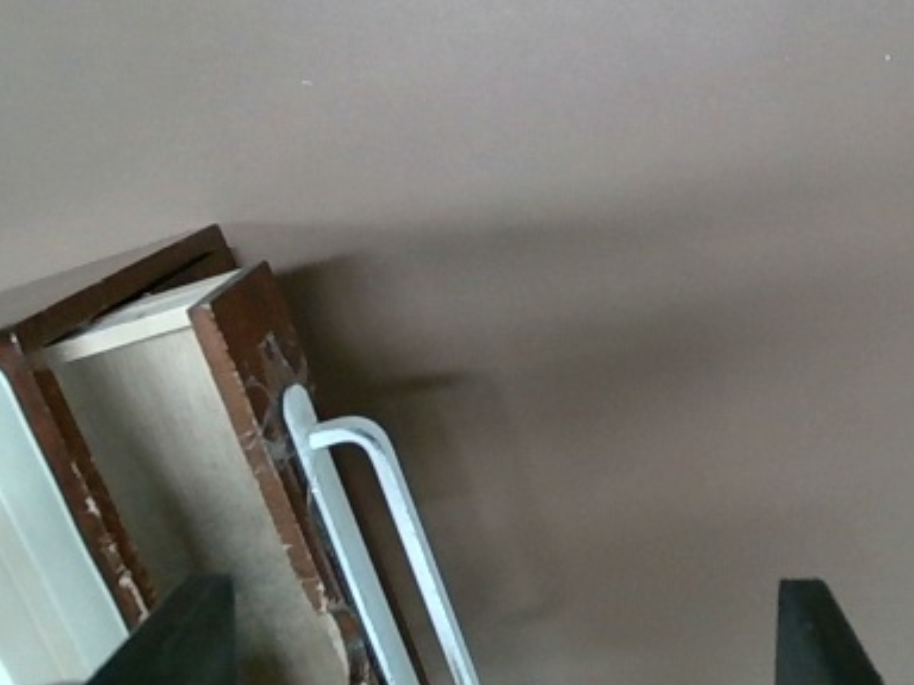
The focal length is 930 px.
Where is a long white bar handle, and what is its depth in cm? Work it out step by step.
Position in the image: (312, 438)
Edge pixels: (350, 592), (434, 560)
Apparent size = √((434 - 350)² + (592 - 560)²) = 90 px
True size ≈ 4.0 cm
Depth = focal length × true size / apparent size = 930 × 4.0 / 90 = 41.3 cm
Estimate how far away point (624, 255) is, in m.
0.543
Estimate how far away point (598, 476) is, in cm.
58.0
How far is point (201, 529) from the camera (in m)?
0.409
